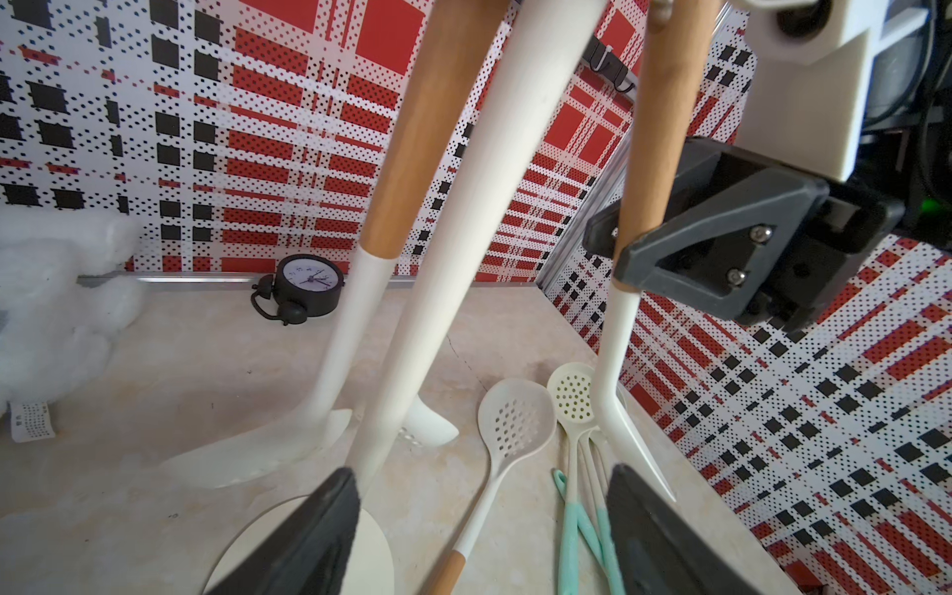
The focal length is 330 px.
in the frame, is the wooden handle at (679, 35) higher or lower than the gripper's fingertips higher
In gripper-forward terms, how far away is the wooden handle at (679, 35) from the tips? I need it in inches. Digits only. 2.2
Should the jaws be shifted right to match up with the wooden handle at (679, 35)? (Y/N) Y
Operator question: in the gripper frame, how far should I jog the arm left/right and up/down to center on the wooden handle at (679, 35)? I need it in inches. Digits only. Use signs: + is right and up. [2.3, 4.2]
